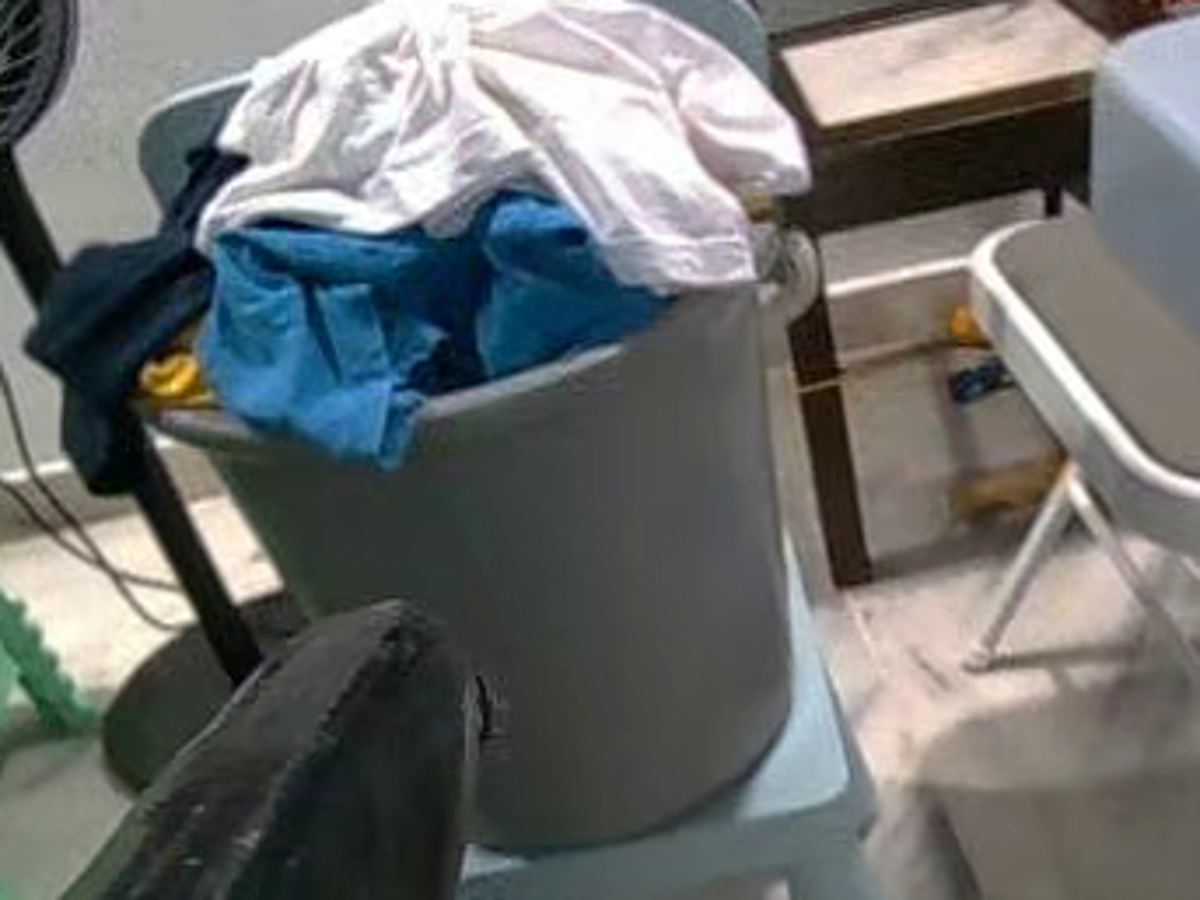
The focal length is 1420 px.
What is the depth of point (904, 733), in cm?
128.2
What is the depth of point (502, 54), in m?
0.600
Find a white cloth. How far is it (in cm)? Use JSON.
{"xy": [460, 89], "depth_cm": 58.7}
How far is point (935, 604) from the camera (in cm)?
141.4
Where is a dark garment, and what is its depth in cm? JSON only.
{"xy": [117, 299], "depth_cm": 63.8}
